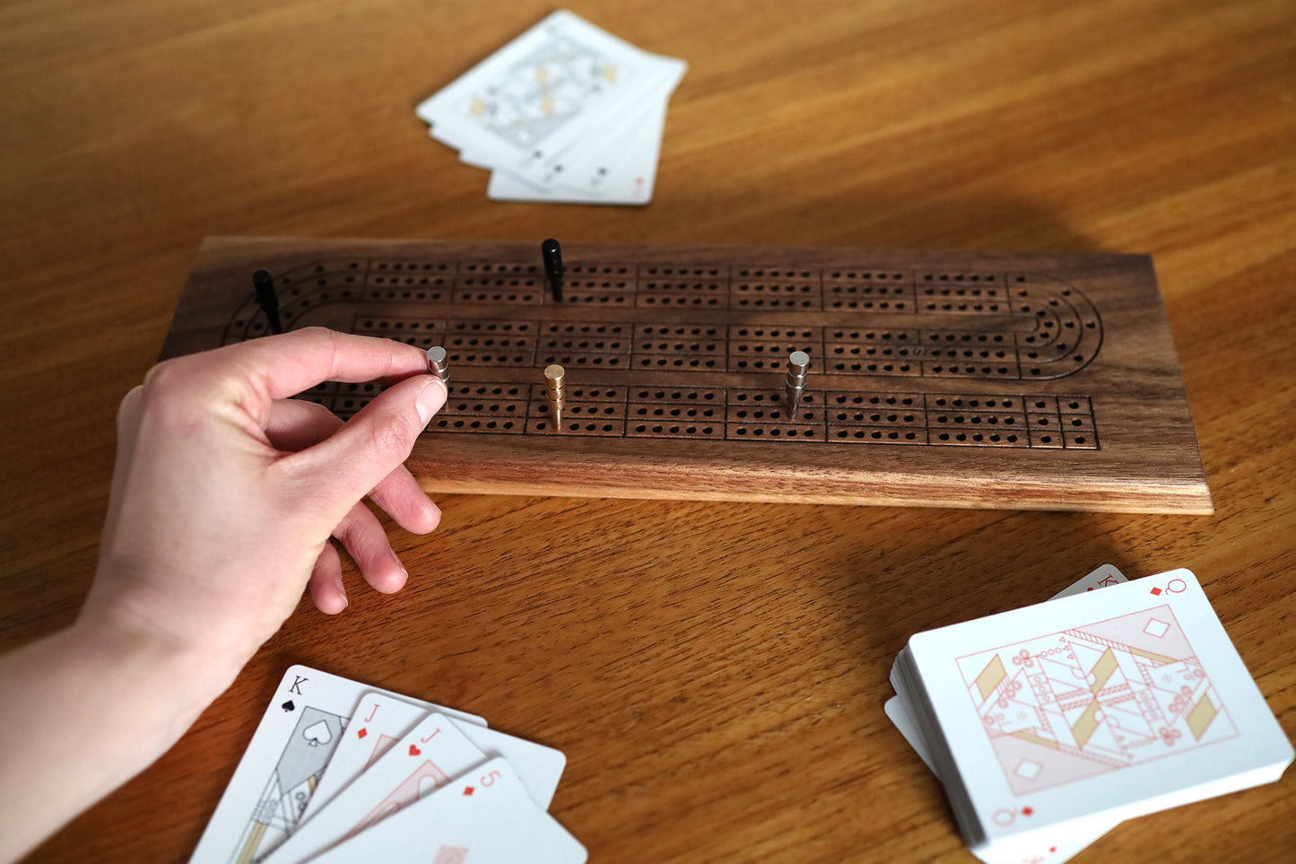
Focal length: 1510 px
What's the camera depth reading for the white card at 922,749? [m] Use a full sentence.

The camera is separated from the white card at 922,749 by 0.434 metres.

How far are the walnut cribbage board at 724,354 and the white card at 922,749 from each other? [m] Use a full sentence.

Between the walnut cribbage board at 724,354 and the white card at 922,749, the distance is 0.147 metres.

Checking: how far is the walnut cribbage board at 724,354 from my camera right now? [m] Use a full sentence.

The camera is separated from the walnut cribbage board at 724,354 by 0.505 metres.

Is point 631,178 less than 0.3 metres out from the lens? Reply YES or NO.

NO

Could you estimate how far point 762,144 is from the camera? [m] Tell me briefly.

The camera sees point 762,144 at a depth of 0.618 metres.

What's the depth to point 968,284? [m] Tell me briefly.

Point 968,284 is at a depth of 0.524 metres.

